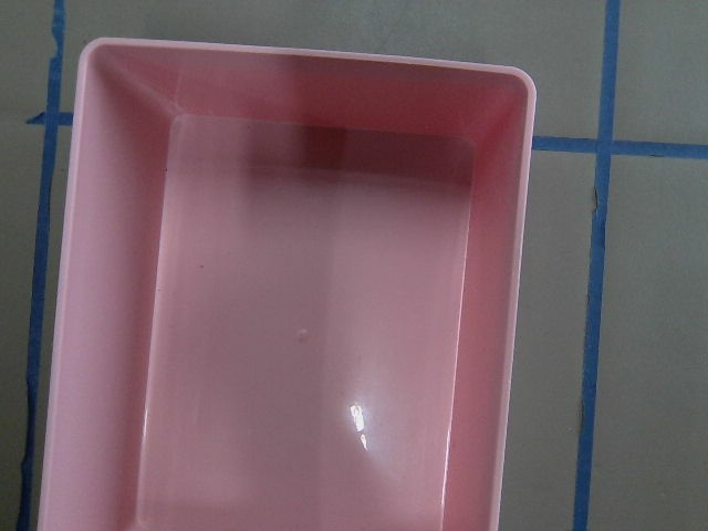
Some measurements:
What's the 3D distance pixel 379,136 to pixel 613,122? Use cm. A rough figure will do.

17 centimeters

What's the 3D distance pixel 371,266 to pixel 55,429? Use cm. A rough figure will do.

22 centimeters

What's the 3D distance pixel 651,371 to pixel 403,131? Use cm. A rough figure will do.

25 centimeters

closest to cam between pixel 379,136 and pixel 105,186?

pixel 105,186

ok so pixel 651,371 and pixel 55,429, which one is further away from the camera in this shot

pixel 651,371

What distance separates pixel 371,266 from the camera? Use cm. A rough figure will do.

37 centimeters

